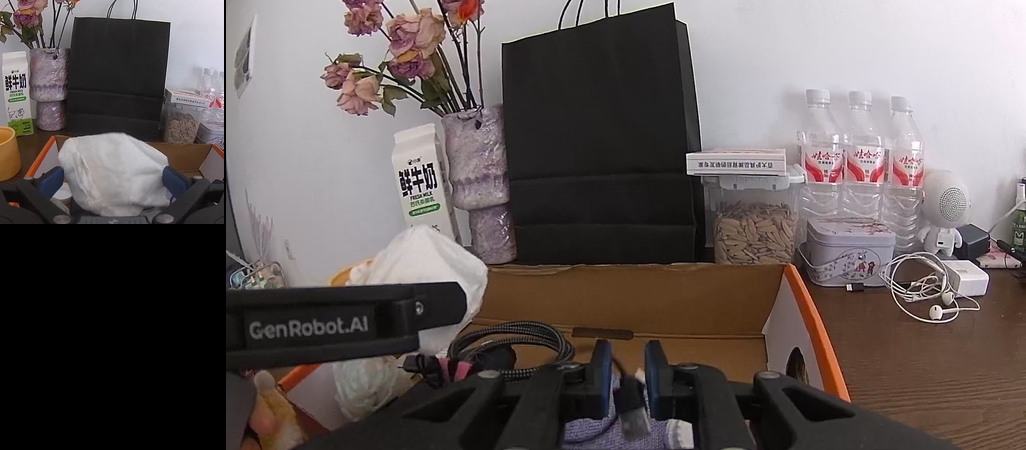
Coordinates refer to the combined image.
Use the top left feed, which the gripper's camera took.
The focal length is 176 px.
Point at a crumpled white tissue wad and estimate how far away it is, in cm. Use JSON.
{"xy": [110, 156], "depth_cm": 13.4}
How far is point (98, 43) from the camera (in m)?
0.413
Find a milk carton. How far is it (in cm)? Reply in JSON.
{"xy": [17, 95], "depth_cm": 41.0}
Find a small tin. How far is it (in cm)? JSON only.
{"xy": [215, 135], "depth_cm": 44.4}
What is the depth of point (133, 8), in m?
0.427
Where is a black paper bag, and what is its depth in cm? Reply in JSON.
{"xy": [117, 74], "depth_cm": 43.3}
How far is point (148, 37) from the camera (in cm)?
39.1
